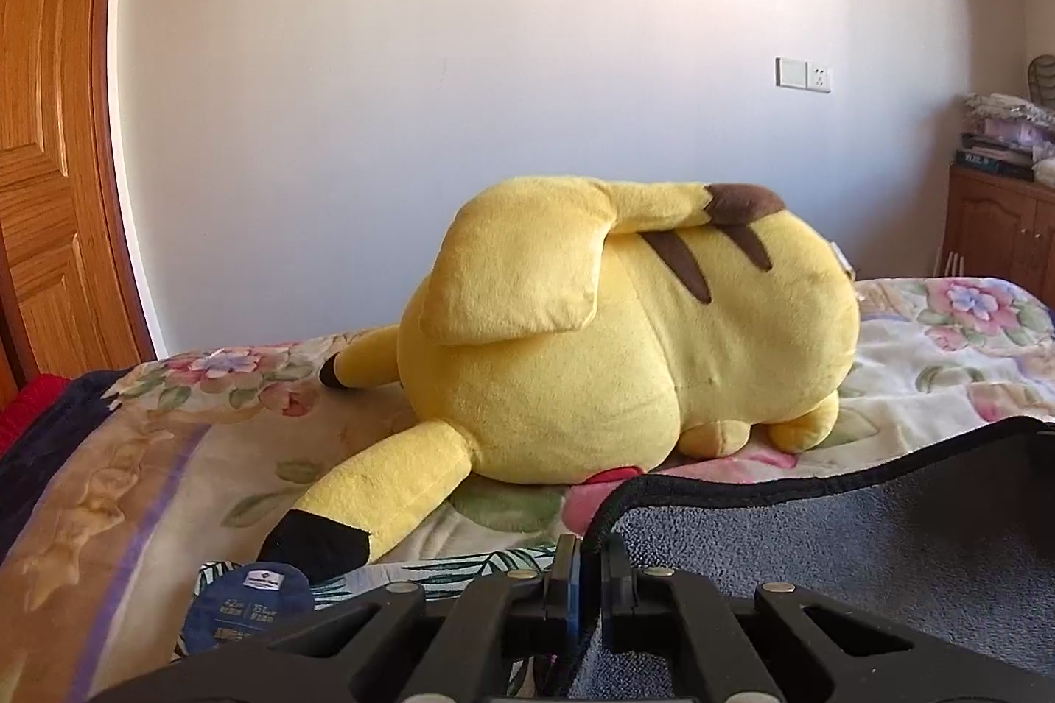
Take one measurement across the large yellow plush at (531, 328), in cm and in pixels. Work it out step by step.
Actual span ≈ 22.1 cm
Edge pixels: (493, 186), (573, 483)
Apparent span = √((573 - 493)² + (483 - 186)²) = 308 px
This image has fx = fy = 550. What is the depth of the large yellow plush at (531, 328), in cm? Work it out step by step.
Distance = focal length × actual span / apparent span = 550 × 22.1 / 308 = 39.5 cm
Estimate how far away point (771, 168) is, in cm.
133.2
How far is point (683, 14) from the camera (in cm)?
109.3
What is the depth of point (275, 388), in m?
0.538
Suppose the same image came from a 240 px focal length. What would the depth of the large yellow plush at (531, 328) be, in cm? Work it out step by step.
Distance = focal length × actual span / apparent span = 240 × 22.1 / 308 = 17.2 cm
